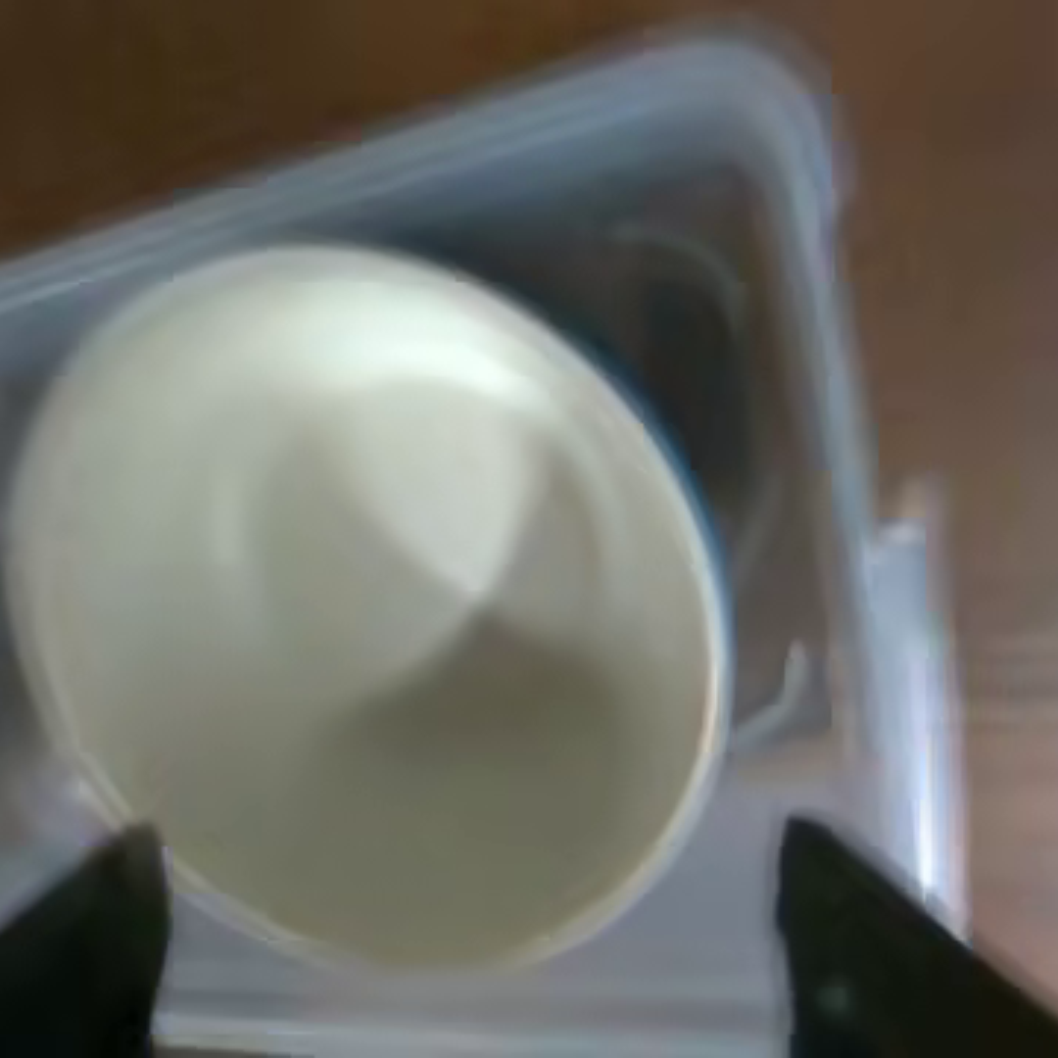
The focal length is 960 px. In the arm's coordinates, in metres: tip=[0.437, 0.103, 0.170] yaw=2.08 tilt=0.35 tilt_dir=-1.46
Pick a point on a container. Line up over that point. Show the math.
Container: at (627, 186)
Going straight down, the gripper lands at: (645, 500)
Offset right in the image ~ -0.013 m
Offset up in the image ~ 0.073 m
Image right, in the arm's axes = (cos(yaw), sin(yaw)) = (cos(2.08), sin(2.08)) = (-0.487, 0.873)
Image up, in the arm's axes = (-sin(yaw), cos(yaw)) = (-0.873, -0.487)
Move = offset right * image right + offset up * image up = -0.013 * (-0.487, 0.873) + 0.073 * (-0.873, -0.487) = (-0.057, -0.047) m
New position = tip + move = (0.437, 0.103) + (-0.057, -0.047) = (0.380, 0.056) m
Length of the move = sqrt((-0.057)**2 + (-0.047)**2) = 0.074 m
Lined up to begin with (within 0.02 m)? 0.074 >= 0.02, so no
